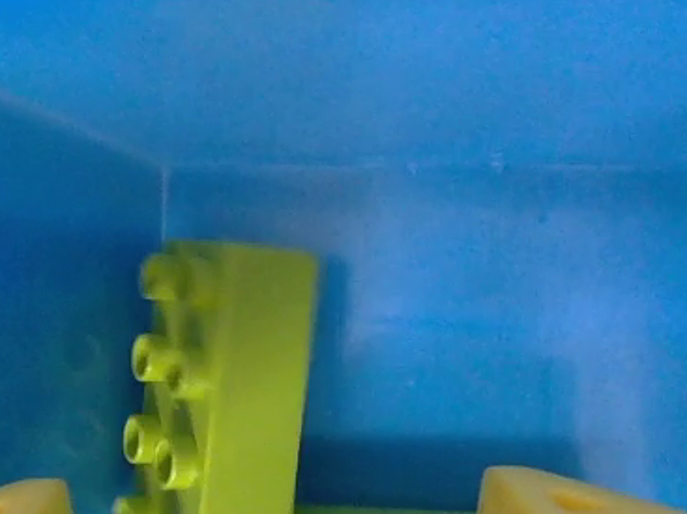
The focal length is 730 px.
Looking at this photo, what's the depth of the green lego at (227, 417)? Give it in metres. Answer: about 0.127 metres
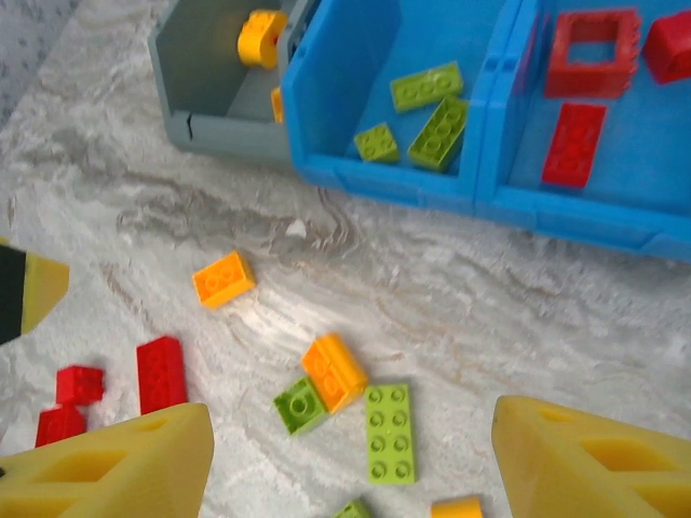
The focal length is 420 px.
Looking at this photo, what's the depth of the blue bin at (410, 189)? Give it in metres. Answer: about 0.317 metres
